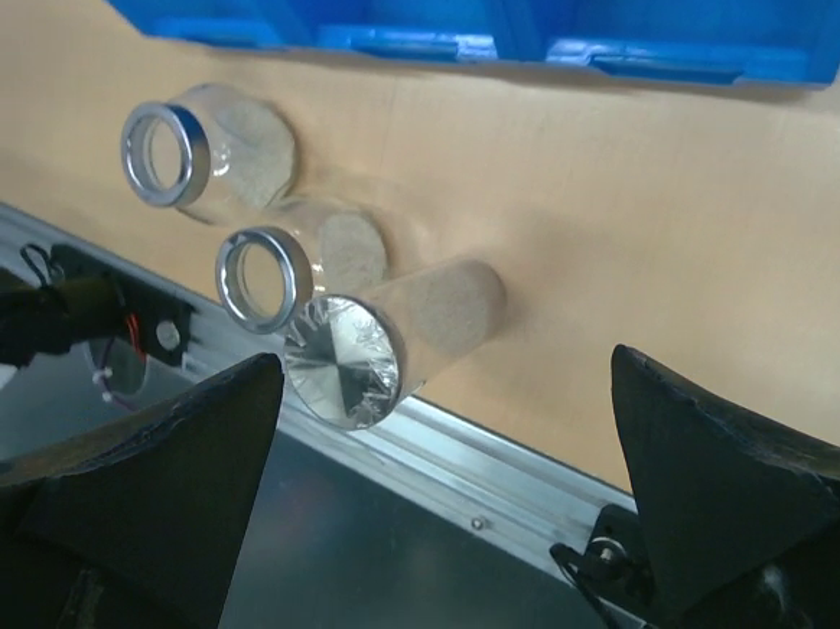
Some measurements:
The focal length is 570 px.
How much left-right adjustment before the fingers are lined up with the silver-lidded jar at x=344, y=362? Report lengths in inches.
Left by 2.1 in.
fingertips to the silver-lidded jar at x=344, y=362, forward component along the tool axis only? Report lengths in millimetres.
69 mm.
